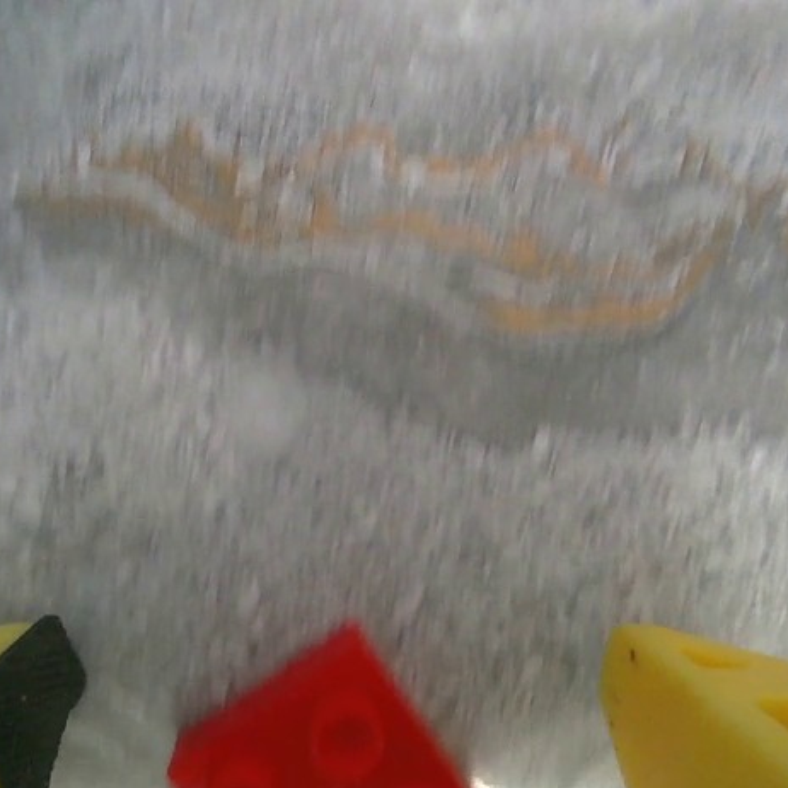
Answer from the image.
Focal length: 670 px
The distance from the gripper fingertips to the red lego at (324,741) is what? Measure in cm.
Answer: 1.1cm
